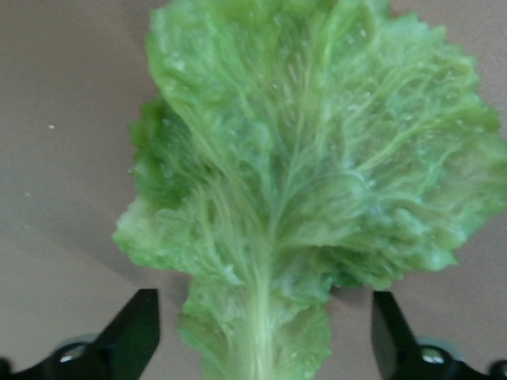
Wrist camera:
Wrist-cam up/down from the gripper axis toward the lettuce leaf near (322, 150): up
the lettuce leaf offset left or right of the fingertips: 0.7 inches to the right
